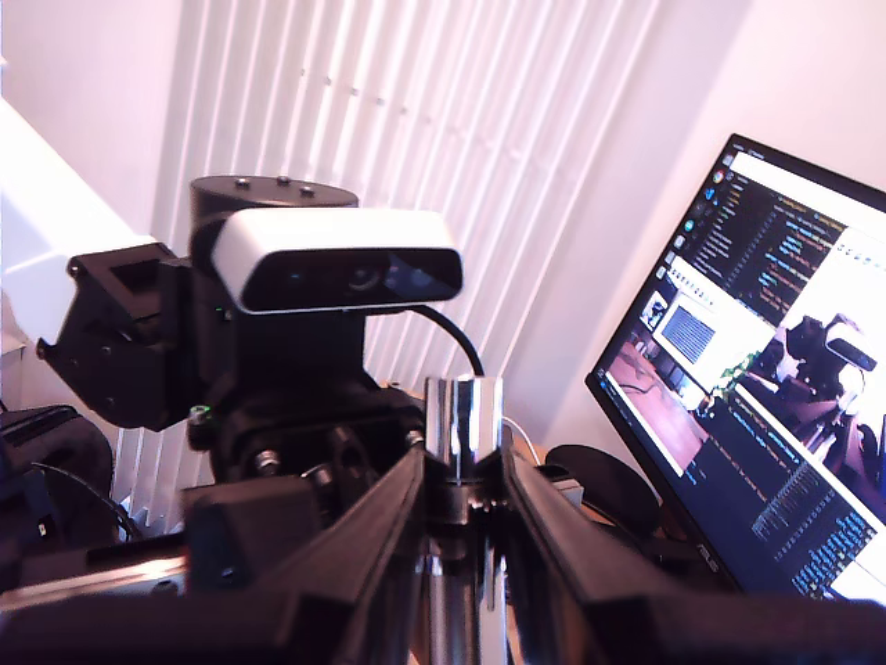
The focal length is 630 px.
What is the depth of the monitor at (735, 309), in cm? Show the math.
True size: about 48.2 cm
Opposite edges: (735, 135), (735, 583)
Size in the image = 583 - 135 = 448 px
Depth = focal length * true size / size in the image = 630 * 48.2 / 448 = 67.8 cm
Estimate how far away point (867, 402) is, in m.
0.53
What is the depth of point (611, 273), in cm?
87.6
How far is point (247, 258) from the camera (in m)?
0.17
